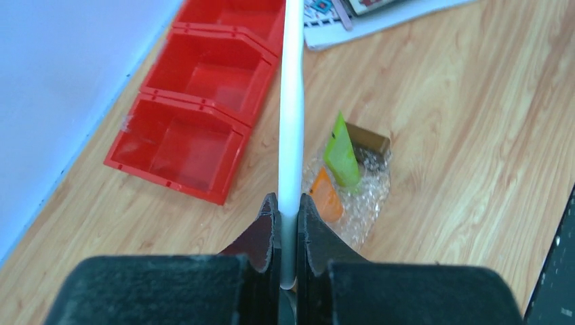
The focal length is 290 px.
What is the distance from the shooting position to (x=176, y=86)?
1.639 feet

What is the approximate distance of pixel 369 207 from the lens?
0.369m

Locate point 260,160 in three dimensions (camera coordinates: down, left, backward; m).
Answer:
(-0.008, 0.048, -0.443)

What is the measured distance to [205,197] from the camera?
15.40 inches

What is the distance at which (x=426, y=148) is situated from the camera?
0.385 m

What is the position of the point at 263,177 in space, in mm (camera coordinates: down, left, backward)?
(18, 43, -433)

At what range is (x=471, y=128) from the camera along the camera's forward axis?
0.377m

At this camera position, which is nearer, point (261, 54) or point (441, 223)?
point (441, 223)

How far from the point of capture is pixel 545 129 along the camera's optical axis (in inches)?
13.95

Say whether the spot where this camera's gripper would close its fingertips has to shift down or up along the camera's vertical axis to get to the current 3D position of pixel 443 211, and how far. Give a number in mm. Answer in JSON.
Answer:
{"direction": "down", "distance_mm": 39}

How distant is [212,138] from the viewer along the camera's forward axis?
474mm

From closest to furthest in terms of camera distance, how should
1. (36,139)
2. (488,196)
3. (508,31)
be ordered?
(488,196) → (508,31) → (36,139)

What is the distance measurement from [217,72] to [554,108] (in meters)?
0.492

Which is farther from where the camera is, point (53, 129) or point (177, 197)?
point (53, 129)

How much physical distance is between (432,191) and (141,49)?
1.995 feet

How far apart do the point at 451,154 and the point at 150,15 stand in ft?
2.008

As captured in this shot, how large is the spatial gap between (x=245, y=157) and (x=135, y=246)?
0.726 ft

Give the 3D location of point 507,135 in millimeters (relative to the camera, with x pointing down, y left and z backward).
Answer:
(-37, -269, -363)

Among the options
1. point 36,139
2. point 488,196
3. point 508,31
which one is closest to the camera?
point 488,196

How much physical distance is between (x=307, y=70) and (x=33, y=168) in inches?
20.39

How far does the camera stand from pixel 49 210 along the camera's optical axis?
1.718 feet

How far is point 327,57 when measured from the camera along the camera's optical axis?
1.535 feet

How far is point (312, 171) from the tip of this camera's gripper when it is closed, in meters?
0.267

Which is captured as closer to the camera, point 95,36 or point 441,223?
point 441,223

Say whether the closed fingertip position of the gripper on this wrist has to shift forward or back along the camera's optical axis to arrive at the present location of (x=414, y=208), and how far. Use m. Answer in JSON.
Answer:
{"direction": "forward", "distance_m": 0.217}

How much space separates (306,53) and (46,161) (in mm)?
512

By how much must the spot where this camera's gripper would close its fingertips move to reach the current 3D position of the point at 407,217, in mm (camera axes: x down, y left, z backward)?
(47, -145, -215)
